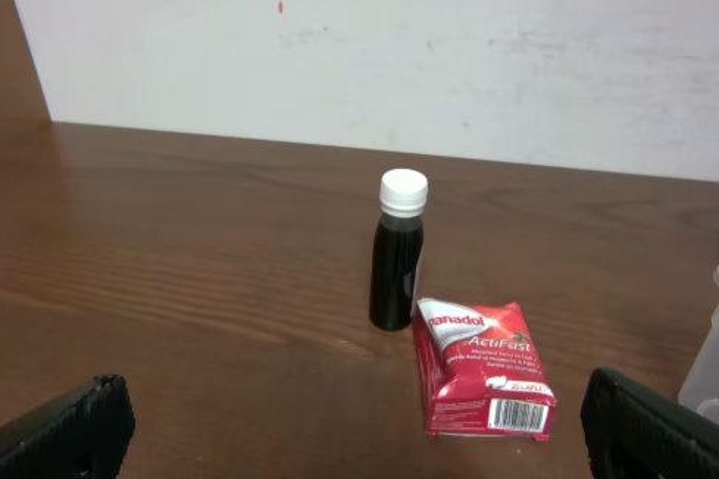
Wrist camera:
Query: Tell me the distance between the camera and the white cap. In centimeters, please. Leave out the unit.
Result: 29.6
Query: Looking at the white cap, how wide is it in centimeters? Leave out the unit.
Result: 2.9
